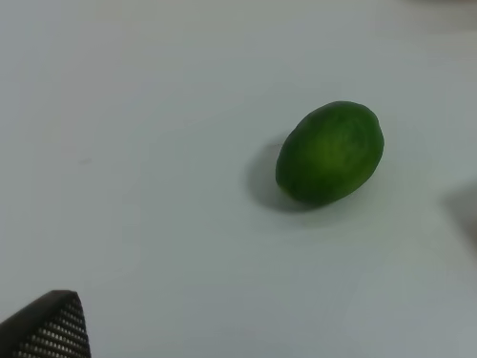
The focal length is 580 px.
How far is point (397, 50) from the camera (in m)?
0.43
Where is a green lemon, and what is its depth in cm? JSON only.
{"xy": [331, 151], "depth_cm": 31.9}
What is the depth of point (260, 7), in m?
0.46
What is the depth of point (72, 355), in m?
0.11
